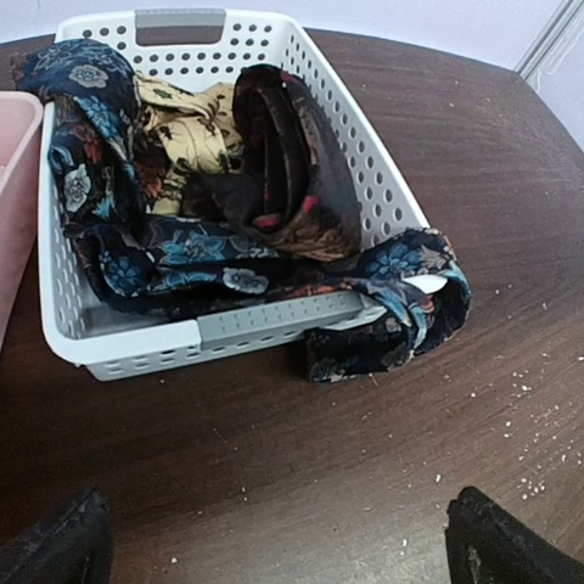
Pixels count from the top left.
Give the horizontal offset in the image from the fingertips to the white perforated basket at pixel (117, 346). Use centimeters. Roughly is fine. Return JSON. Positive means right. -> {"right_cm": -7}
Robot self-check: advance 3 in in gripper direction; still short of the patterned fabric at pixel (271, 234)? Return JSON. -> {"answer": true}
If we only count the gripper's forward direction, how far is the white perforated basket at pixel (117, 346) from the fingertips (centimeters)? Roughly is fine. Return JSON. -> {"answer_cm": 7}
